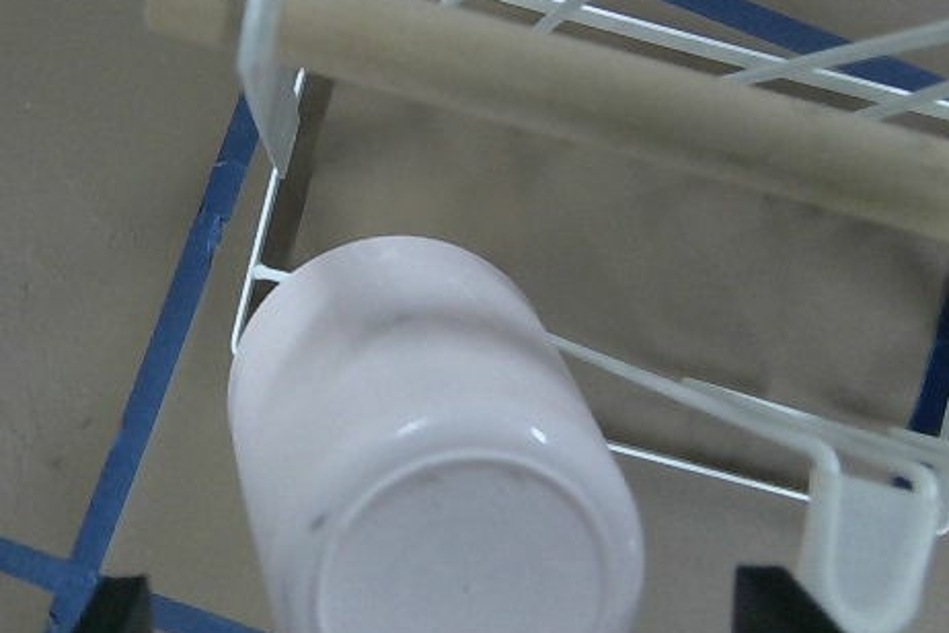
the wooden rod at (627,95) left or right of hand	right
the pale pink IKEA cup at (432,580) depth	14 centimeters
